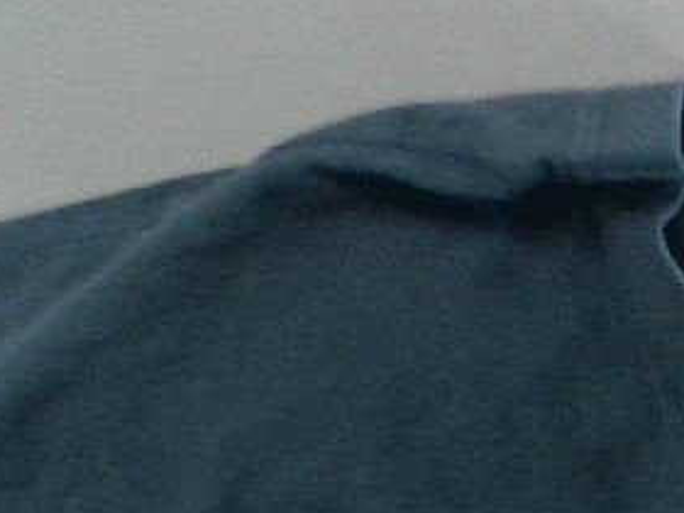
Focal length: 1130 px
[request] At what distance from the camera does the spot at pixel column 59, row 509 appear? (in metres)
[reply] 0.292
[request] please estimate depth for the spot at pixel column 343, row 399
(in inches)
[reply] 10.7
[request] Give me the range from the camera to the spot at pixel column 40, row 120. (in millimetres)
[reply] 294
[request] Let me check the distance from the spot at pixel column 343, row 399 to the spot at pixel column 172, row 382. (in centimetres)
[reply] 4.3
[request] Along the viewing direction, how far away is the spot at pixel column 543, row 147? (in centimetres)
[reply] 24.8
